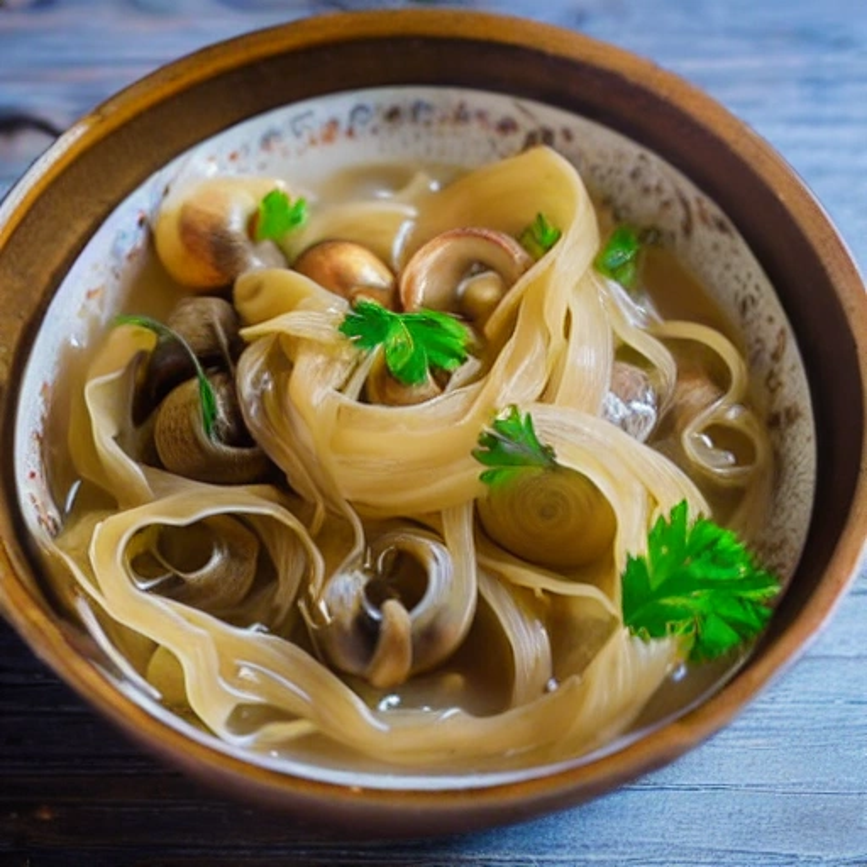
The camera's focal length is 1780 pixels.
What's the grasp width for the mushroom seen at 397,610? 3.3 cm
Compare the depth of the mushroom cap seen at 459,265 and the mushroom seen at 397,610. Which is farther? The mushroom cap
What distance is there between the mushroom seen at 397,610 and the mushroom cap seen at 459,265? 9.6 cm
Would a 7 cm slot accommodate the green herb garnish seen at 696,586 widthwise? Yes
How long does the mushroom cap seen at 459,265 measure from end to end? 3.0 cm
